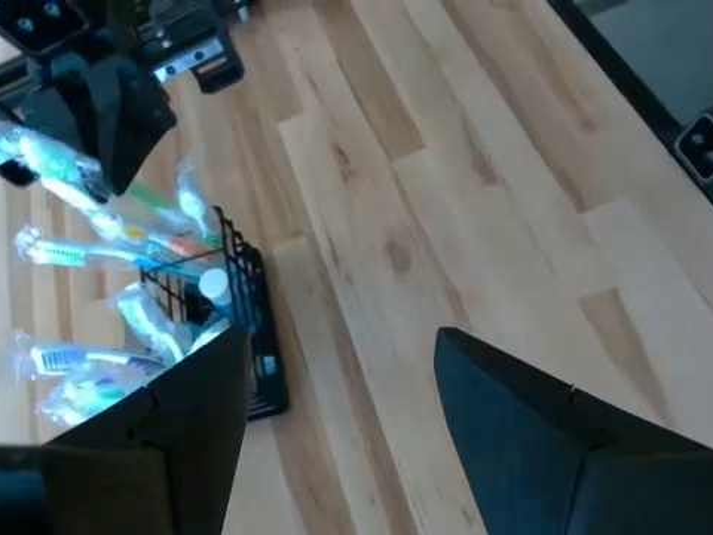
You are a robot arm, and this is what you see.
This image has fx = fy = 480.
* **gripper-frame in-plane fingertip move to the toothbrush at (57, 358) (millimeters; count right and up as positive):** -146, -78
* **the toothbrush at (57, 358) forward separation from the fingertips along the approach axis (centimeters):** 13
